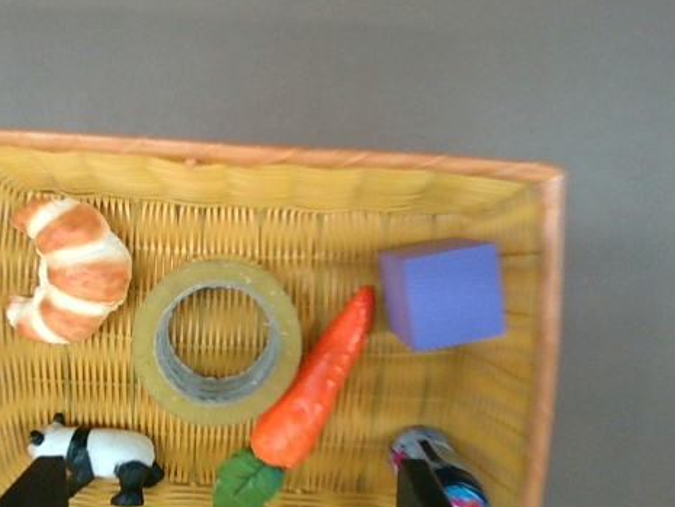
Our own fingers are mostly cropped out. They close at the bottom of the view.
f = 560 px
How far forward is the tray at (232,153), measured from the fingertips along where the gripper points?
(1) 123 millimeters
(2) 191 millimeters
(3) 79 millimeters
Answer: 2
what depth is the tape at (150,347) at
(1) 369 millimeters
(2) 682 millimeters
Answer: 1
